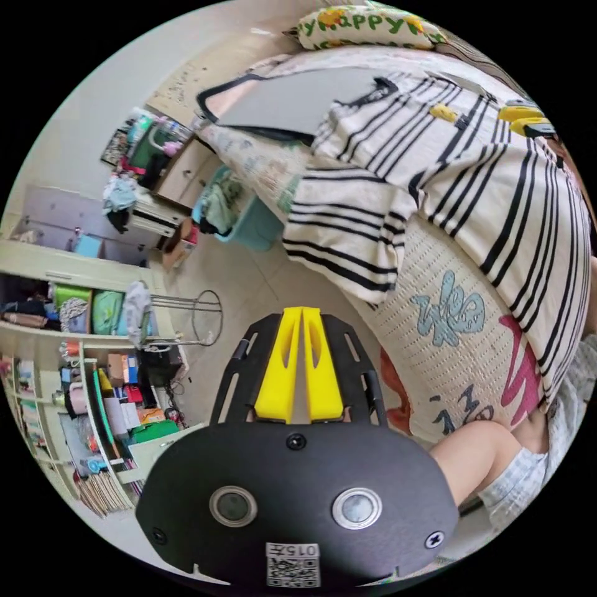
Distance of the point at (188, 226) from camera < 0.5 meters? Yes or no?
No
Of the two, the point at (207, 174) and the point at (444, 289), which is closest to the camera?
That's the point at (444, 289).
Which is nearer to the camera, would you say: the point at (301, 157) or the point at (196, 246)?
Should be the point at (301, 157).
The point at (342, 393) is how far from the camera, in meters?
Its depth is about 0.07 meters.
